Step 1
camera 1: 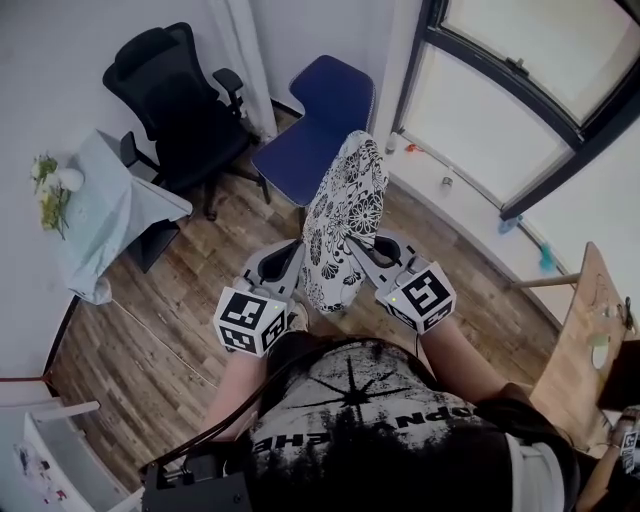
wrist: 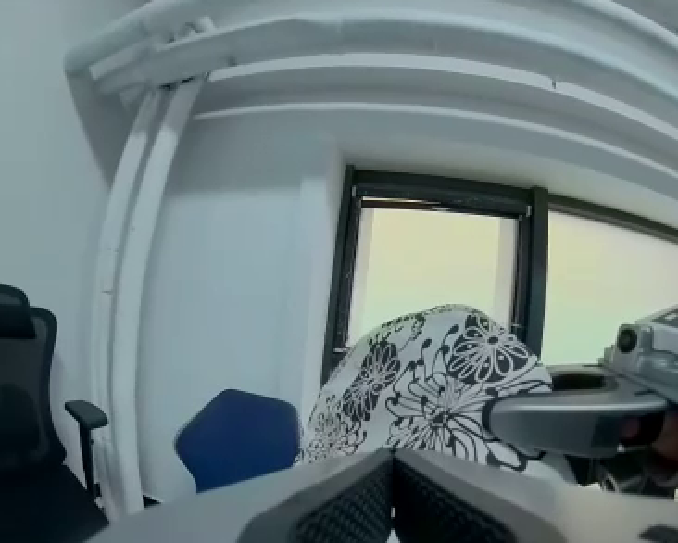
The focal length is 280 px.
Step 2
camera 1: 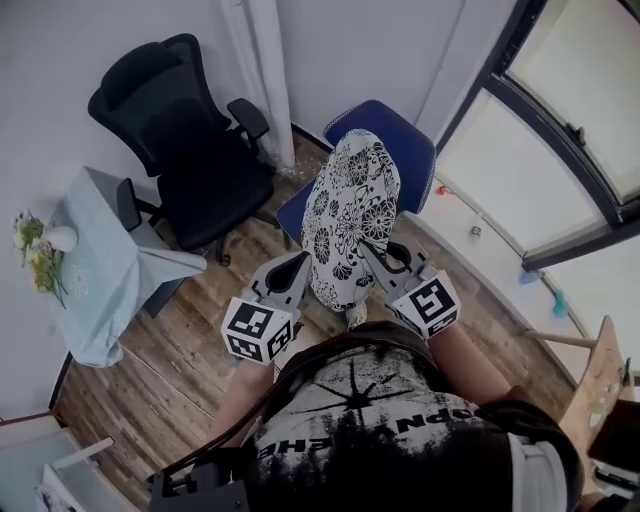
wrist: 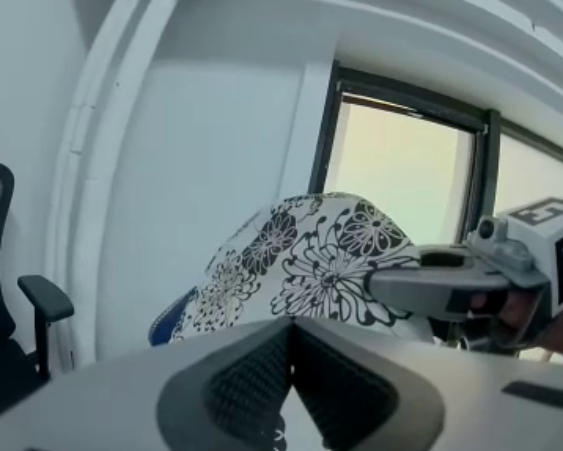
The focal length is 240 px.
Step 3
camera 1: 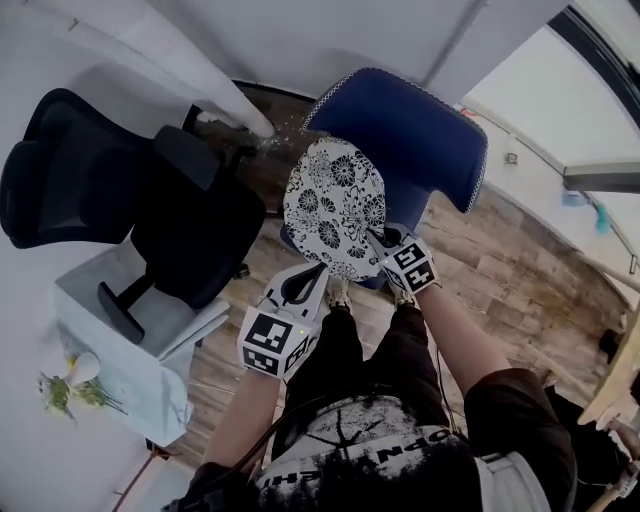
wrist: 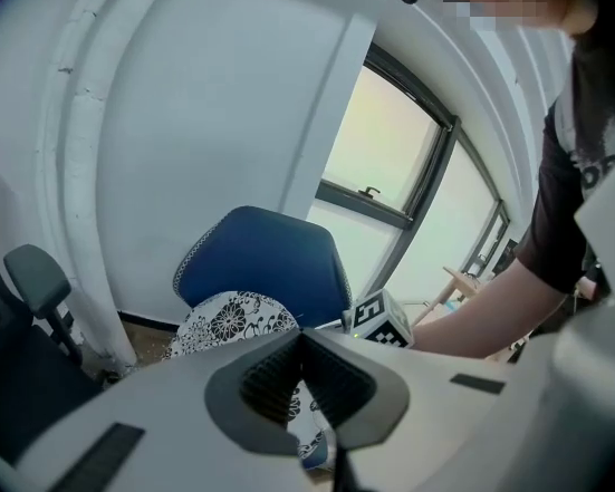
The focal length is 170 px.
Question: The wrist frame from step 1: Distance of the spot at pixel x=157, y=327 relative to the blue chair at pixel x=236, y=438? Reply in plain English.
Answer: The blue chair at pixel x=236, y=438 and the spot at pixel x=157, y=327 are 26 inches apart.

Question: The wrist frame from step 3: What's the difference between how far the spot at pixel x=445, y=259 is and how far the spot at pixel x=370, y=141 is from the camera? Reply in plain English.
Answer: Behind the spot at pixel x=370, y=141, at a greater camera distance, sits the spot at pixel x=445, y=259, by 32 inches.

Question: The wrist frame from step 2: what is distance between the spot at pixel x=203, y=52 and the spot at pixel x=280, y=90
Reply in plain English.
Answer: Between the spot at pixel x=203, y=52 and the spot at pixel x=280, y=90, the distance is 14 inches.

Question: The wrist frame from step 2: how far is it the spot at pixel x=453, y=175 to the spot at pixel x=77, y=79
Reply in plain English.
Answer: A straight line from the spot at pixel x=453, y=175 to the spot at pixel x=77, y=79 would be 71 inches long.

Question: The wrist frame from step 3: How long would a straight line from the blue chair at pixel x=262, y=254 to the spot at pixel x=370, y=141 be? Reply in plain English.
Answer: The direct distance between the blue chair at pixel x=262, y=254 and the spot at pixel x=370, y=141 works out to 36 inches.

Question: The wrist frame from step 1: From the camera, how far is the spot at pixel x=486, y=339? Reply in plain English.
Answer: The distance from the camera to the spot at pixel x=486, y=339 is 6 inches.

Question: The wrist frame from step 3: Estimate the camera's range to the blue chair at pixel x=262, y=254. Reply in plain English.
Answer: Looking through the camera, the blue chair at pixel x=262, y=254 is about 16 inches away.

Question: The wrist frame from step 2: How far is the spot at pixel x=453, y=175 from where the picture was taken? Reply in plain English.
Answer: The spot at pixel x=453, y=175 sits 42 inches from the camera.

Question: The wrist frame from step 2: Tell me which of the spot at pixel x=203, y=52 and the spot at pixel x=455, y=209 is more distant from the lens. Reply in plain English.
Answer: Ranking the spot at pixel x=203, y=52 and the spot at pixel x=455, y=209 by depth, the farther comes out as the spot at pixel x=455, y=209.

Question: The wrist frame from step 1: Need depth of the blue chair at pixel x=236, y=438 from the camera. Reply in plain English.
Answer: Looking through the camera, the blue chair at pixel x=236, y=438 is about 29 inches away.

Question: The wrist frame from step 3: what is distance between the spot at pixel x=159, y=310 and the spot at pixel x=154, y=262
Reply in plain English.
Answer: The spot at pixel x=159, y=310 and the spot at pixel x=154, y=262 sit about 12 inches from each other.

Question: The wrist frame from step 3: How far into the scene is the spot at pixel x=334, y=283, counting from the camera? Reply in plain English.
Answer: The spot at pixel x=334, y=283 lies at roughly 18 inches from the camera.

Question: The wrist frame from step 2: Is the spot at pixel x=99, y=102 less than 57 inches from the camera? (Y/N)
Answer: Y.

